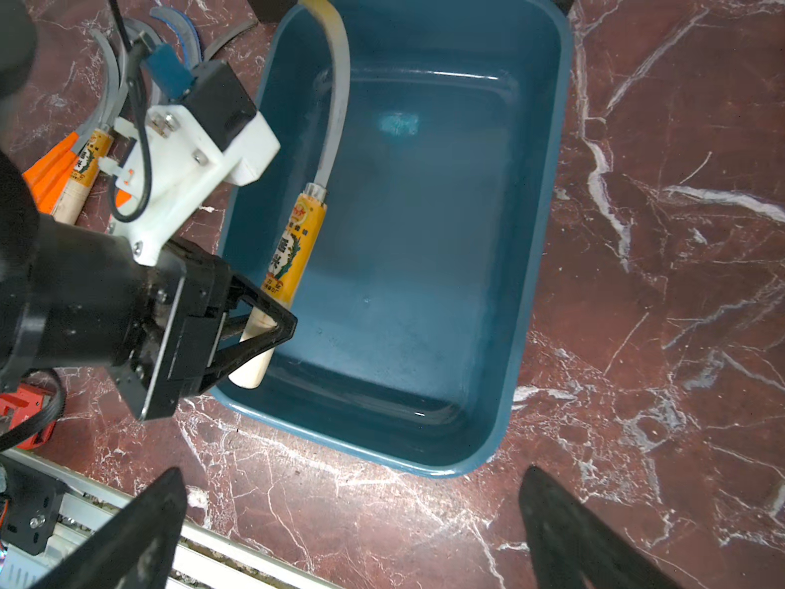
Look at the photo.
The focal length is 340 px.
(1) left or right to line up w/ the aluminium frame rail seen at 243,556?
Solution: left
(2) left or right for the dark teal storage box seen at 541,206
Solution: right
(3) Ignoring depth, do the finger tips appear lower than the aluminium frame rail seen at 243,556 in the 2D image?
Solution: no
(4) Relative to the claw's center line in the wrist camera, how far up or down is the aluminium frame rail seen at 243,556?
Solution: down by 0.270 m
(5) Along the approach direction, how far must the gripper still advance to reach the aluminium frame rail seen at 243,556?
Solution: 0.121 m
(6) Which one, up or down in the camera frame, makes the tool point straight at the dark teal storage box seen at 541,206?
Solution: up
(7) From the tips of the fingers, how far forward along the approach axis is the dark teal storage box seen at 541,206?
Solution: 0.176 m
